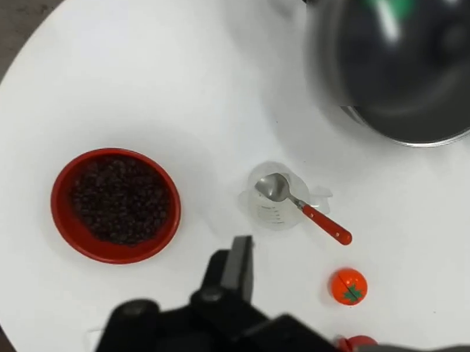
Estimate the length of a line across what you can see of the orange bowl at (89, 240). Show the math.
Actual size ≈ 15.9 cm
Opposite edges: (51, 206), (180, 206)
Size in the image = 180 - 51 = 129 px
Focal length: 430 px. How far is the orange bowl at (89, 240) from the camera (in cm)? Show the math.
Distance = focal length * actual size / size in the image = 430 * 15.9 / 129 = 53.0 cm
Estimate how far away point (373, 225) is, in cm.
68.5
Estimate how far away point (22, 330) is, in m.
0.647
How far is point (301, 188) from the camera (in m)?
0.640
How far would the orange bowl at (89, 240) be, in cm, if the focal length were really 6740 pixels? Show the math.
Distance = focal length * actual size / size in the image = 6740 * 15.9 / 129 = 830.7 cm
